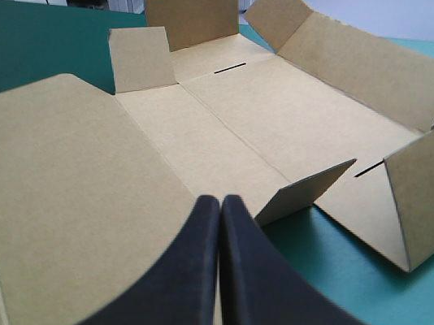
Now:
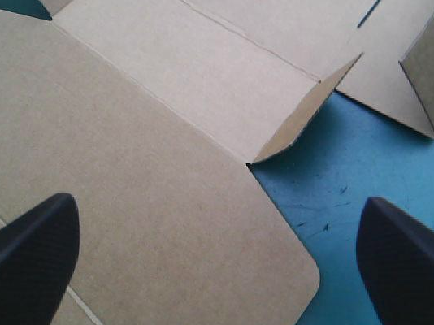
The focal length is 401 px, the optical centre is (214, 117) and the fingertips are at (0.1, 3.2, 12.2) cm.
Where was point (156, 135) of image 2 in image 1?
[157, 192]
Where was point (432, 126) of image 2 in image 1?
[406, 252]
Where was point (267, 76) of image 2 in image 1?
[269, 185]
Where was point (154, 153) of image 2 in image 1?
[149, 206]
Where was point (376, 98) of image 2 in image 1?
[358, 227]
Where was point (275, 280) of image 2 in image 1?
out of view
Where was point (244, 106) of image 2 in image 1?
[242, 196]
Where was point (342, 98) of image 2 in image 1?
[326, 219]
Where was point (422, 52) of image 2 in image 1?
[403, 163]
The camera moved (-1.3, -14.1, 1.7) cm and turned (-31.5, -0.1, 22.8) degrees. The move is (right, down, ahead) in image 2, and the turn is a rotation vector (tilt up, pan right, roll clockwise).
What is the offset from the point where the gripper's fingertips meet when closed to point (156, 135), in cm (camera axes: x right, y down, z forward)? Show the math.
In image 1: (157, 192)
Lens distortion: small
Corrected for the turn = (157, 192) rotated by (31.5, 0.1, -22.8) degrees = (145, -12)
Shift in y = -12 - 135 = -147 px
Pixels from centre = -12 - 117 = -129 px
Depth = (focal length · move down - pixels from centre · move ahead) / shift = (401 · (-14.1) - (-129) · 1.7) / (-147) = (-5654.1 - (-219.3)) / (-147) = -5434.8 / (-147) = 37.0 cm
Right of the camera = (x - centre x) · depth / focal length = (156 - 214) · 37.0 / 401 = -5.4 cm
Down from the camera = (y - centre y) · depth / focal length = (135 - 117) · 37.0 / 401 = 1.7 cm
Offset = (right, down, depth) - fingertips = (-5.4, 1.7, 37.0) - (0.1, 3.2, 12.2) = (-5.5, -1.5, 24.8) cm
Between the fingers? no
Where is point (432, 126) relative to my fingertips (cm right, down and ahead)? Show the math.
In image 1: (406, 252)
Lens distortion: small
Corrected for the turn = (406, 252) rotated by (31.5, 0.1, -22.8) degrees = (404, -57)
Shift in y = -57 - 126 = -183 px
Pixels from centre = -57 - 117 = -174 px
Depth = (focal length · move down - pixels from centre · move ahead) / shift = (401 · (-14.1) - (-174) · 1.7) / (-183) = (-5654.1 - (-295.8)) / (-183) = -5358.3 / (-183) = 29.3 cm
Right of the camera ≈ 15.8 cm
Down from the camera ≈ 0.6 cm
Offset = (right, down, depth) - fingertips = (15.8, 0.6, 29.3) - (0.1, 3.2, 12.2) = (15.7, -2.6, 17.1) cm
Between the fingers? no
